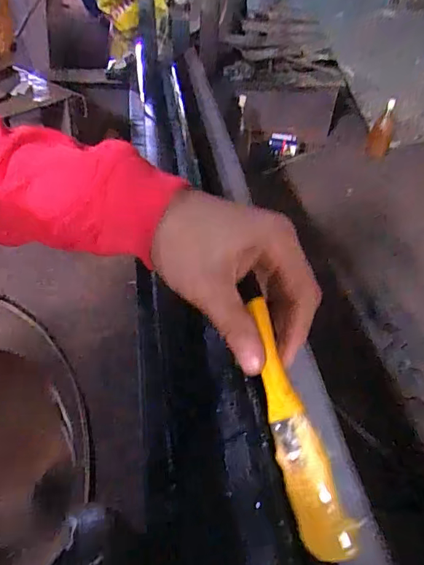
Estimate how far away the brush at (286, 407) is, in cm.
25.1
